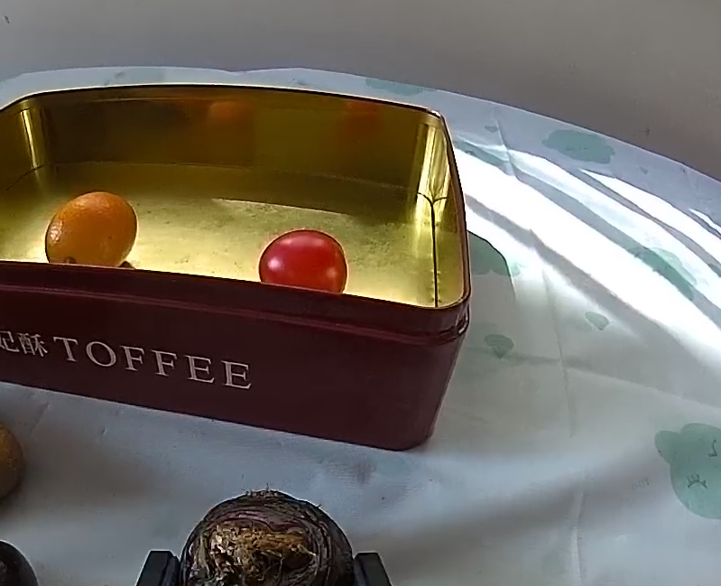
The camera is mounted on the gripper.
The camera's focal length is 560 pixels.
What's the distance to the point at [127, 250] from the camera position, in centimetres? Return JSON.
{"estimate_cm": 20.5}
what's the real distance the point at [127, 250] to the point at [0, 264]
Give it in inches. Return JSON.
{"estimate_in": 2.9}
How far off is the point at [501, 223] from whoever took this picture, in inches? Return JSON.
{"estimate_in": 11.4}
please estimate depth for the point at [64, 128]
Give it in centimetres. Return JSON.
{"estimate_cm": 28.7}
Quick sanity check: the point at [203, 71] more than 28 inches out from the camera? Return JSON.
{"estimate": false}
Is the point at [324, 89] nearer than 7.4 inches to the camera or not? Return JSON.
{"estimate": false}
